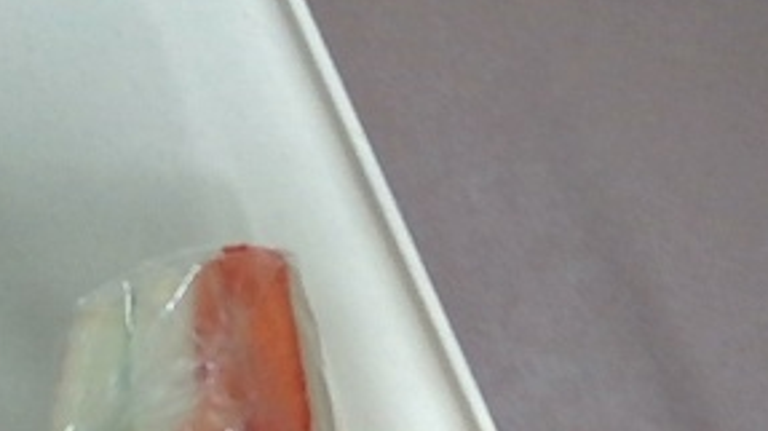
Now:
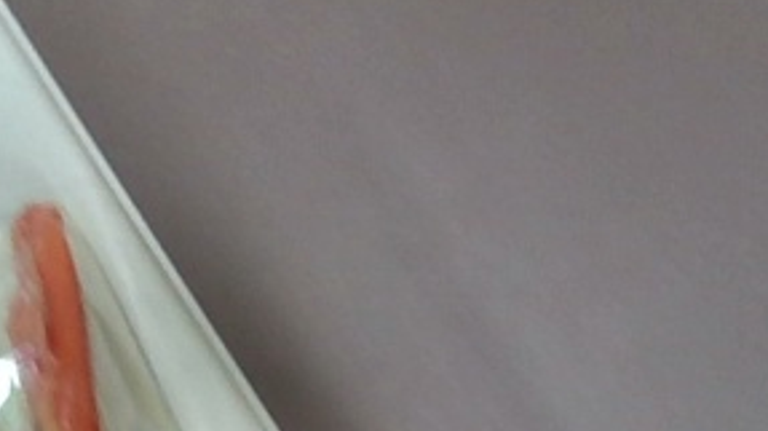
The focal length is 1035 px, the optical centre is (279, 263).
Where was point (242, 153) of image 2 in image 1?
[564, 173]
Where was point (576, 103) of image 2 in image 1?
out of view
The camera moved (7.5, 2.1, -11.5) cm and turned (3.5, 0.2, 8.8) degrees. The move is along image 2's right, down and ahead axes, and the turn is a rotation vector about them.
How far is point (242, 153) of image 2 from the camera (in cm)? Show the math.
In image 1: (564, 173)
Lens distortion: small
Corrected for the turn = (564, 173) rotated by (-3.5, -0.2, -8.8) degrees = (547, 194)
Parallax in x = 547 - 242 = 305 px
Pixels from centre = 547 - 279 = 268 px
Depth = (focal length * move right - pixels from centre * move ahead) / parallax = (1035 * 7.5 - 268 * (-11.5)) / 305 = (7762.5 - (-3082)) / 305 = 10844.5 / 305 = 35.6 cm
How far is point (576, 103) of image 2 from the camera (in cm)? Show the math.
In image 1: out of view, so can't triangulate
Estimated depth ~ 35.0 cm
